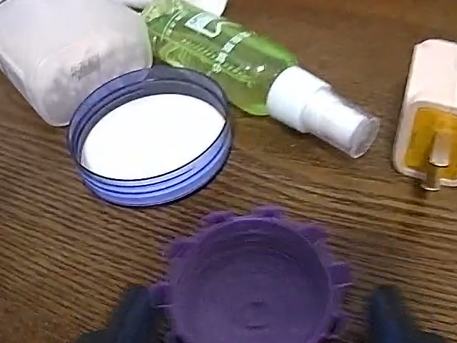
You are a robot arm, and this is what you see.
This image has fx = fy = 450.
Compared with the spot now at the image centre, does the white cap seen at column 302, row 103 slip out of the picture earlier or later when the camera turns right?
Later.

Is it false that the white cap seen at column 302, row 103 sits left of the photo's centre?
Yes.

